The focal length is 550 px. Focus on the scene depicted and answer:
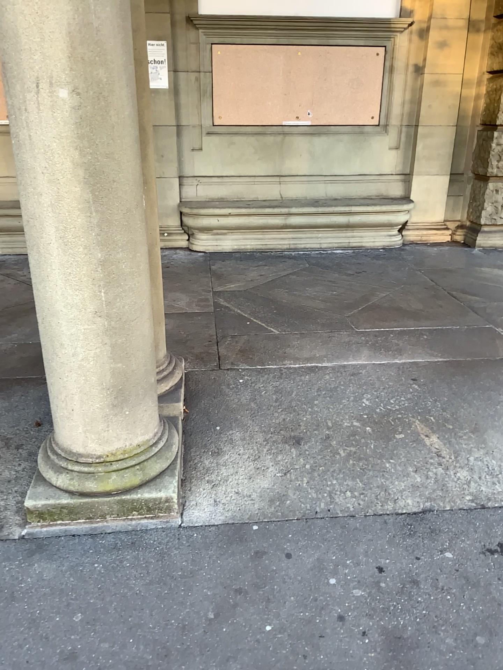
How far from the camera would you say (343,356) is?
350cm

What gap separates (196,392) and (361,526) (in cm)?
126

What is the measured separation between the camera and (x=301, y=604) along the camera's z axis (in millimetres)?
1798

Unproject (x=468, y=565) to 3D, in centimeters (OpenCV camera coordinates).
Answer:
(77, 84, 195)

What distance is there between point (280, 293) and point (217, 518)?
2.70m

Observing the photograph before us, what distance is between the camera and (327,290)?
4.68 metres

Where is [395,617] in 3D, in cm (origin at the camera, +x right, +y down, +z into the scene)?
(46, 92, 175)

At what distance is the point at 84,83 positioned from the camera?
1652 millimetres

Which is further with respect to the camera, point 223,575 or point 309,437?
point 309,437

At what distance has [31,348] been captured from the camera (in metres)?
3.60

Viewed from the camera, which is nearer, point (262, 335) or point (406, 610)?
point (406, 610)

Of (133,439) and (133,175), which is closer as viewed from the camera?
(133,175)

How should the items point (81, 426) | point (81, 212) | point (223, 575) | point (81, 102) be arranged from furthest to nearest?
point (81, 426) → point (223, 575) → point (81, 212) → point (81, 102)

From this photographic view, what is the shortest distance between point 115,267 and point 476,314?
311 centimetres

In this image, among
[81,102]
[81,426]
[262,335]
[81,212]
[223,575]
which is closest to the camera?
[81,102]

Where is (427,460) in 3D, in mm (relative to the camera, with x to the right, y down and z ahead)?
(797, 600, 2500)

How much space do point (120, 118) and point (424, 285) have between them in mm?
3585

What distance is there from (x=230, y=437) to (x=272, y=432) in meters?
0.21

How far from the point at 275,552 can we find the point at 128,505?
1.93ft

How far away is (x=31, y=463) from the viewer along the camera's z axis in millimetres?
2523

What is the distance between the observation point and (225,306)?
4.34 metres

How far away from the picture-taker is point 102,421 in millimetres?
2082

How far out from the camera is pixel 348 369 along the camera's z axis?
10.9ft
